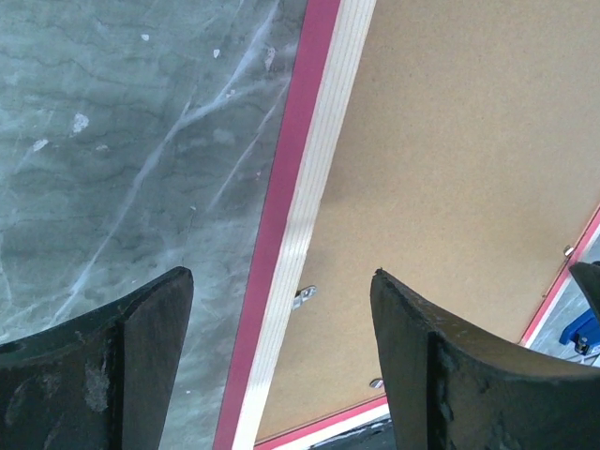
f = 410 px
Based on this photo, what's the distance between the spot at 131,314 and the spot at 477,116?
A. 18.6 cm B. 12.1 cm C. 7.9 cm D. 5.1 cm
A
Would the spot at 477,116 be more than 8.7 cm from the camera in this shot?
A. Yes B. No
A
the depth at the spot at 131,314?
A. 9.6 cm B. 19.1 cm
A
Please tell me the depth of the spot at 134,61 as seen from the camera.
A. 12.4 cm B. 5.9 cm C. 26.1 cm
A
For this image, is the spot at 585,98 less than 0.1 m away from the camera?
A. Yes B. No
B
